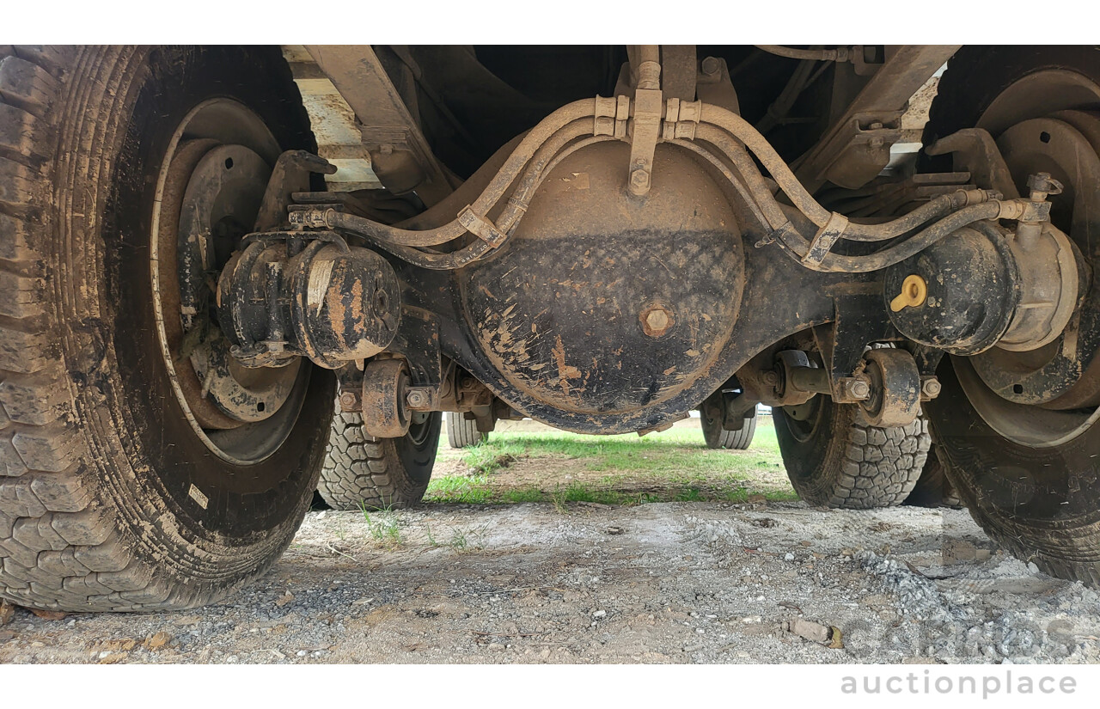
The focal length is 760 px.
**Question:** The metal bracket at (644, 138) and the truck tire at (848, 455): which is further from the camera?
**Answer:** The truck tire.

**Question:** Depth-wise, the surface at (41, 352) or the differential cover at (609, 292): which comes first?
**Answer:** The surface at (41, 352).

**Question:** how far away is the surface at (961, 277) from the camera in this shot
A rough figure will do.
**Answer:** ~1017 mm.

